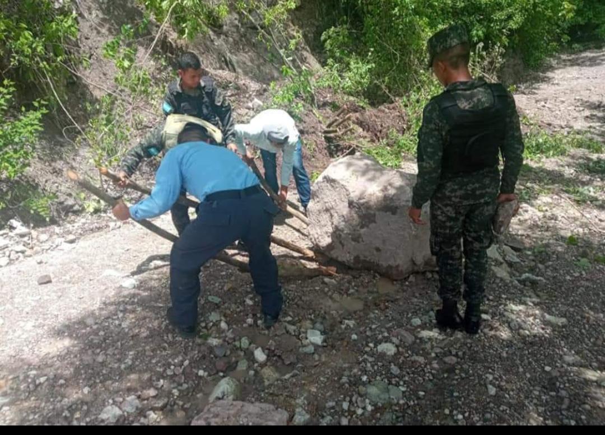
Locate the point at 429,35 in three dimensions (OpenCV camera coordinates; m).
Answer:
(2.16, -3.09, 7.63)

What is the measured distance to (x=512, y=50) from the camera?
11.4 metres

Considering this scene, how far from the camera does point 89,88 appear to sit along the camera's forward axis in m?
5.38

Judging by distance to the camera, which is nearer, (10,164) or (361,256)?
(361,256)

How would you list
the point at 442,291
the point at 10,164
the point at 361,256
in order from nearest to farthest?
the point at 442,291
the point at 361,256
the point at 10,164

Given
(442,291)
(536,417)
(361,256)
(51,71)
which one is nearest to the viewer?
(536,417)

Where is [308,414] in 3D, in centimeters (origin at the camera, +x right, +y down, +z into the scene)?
(3, 97, 223)

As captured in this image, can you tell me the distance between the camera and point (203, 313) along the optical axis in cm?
300

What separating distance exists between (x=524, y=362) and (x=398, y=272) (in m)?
1.01

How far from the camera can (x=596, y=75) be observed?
10648mm

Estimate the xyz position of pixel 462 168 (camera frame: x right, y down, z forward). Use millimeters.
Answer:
(851, -261, 2383)

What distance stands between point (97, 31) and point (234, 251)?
3.84 meters

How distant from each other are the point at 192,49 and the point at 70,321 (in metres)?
4.89

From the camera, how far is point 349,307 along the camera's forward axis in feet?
10.3

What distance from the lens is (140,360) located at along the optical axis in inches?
101

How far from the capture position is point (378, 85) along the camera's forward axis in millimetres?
7738

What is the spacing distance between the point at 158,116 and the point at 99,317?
332 cm

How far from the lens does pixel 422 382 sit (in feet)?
7.97

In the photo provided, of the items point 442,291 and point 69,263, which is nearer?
point 442,291

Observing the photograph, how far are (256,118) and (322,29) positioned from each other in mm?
5822

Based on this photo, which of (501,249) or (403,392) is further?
(501,249)

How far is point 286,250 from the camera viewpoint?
392cm

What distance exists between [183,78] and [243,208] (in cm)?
147
